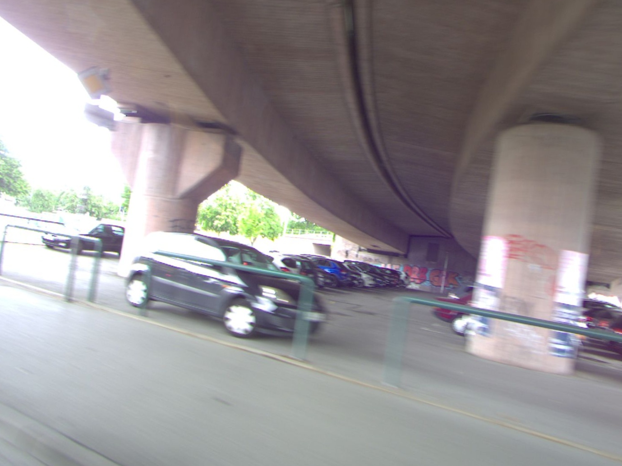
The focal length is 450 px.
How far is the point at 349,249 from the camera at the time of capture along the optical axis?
4887 cm

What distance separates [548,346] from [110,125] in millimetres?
8666

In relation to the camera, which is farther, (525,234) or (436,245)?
(436,245)

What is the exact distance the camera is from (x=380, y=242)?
38.8 m

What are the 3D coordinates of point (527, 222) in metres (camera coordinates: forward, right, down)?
(8.38, 4.22, -0.20)

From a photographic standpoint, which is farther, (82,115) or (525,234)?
(525,234)

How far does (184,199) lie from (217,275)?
281 inches

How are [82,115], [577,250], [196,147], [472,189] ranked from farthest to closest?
[472,189]
[196,147]
[577,250]
[82,115]

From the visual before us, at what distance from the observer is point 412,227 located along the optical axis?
41613 millimetres

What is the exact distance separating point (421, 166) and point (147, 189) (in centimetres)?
1347

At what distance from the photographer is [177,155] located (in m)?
13.5

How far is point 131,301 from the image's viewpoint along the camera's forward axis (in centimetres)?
819

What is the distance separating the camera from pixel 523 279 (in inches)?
326

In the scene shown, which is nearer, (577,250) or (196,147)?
(577,250)

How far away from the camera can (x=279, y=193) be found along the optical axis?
943 inches

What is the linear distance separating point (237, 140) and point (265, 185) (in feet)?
23.7

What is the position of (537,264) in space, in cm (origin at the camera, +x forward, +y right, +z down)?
(822, 436, 57)

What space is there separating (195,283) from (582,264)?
24.0 ft

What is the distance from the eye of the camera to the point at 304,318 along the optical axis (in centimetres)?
662

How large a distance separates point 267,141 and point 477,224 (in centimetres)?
1176

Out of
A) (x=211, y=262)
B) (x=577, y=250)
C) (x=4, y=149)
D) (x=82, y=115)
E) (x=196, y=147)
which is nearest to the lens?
(x=211, y=262)

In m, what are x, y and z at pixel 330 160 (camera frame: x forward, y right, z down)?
(23.19, 1.06, -3.59)

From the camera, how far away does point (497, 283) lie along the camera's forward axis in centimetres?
868
